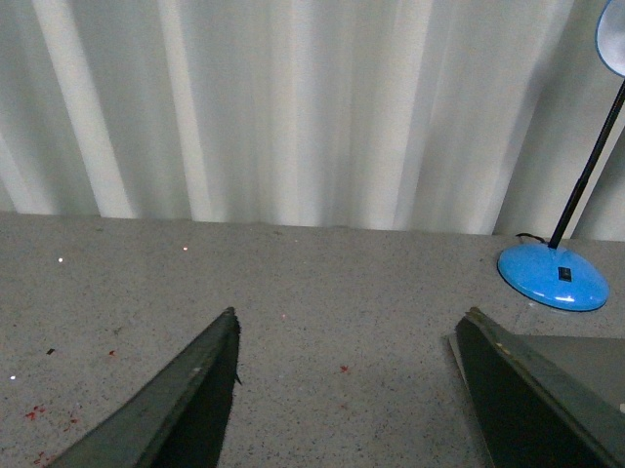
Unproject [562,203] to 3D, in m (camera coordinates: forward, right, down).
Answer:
(0.610, 0.396, -0.058)

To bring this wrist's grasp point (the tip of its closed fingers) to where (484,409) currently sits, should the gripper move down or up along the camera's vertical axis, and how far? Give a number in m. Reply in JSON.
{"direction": "down", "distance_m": 0.018}

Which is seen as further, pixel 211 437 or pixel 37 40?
pixel 37 40

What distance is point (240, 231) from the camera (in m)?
0.620

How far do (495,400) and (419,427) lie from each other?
0.298 m

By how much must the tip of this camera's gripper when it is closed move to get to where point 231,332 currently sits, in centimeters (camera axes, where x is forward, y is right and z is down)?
(-1.1, -2.7, 0.0)

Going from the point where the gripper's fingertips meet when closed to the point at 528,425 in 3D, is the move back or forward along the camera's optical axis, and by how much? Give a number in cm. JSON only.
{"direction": "back", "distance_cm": 2.7}

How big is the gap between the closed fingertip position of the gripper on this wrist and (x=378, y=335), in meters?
0.354

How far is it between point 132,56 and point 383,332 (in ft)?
1.604

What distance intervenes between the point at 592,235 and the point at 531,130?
0.232 m

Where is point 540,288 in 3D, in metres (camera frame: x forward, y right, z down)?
(0.504, 0.298, 0.063)

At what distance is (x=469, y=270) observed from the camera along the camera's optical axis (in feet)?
1.826

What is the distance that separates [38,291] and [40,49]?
1.070 ft

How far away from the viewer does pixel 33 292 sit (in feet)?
1.547

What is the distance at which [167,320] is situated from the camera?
1.451 ft

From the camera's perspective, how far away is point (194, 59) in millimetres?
504

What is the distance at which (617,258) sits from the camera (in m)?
0.606

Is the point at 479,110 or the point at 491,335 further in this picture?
the point at 479,110

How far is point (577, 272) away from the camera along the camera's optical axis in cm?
51.8

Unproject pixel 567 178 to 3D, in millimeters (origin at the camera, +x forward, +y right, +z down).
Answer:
(592, 392, -94)

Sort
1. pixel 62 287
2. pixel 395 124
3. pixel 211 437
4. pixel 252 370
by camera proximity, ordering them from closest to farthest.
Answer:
pixel 211 437, pixel 252 370, pixel 62 287, pixel 395 124

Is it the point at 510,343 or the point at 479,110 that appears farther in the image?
the point at 479,110

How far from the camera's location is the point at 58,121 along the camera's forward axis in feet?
1.906

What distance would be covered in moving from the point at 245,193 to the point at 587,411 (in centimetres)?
59.5

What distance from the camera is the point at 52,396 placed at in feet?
1.153

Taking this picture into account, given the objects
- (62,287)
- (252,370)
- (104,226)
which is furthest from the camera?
(104,226)

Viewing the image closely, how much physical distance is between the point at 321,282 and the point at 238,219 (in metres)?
0.212
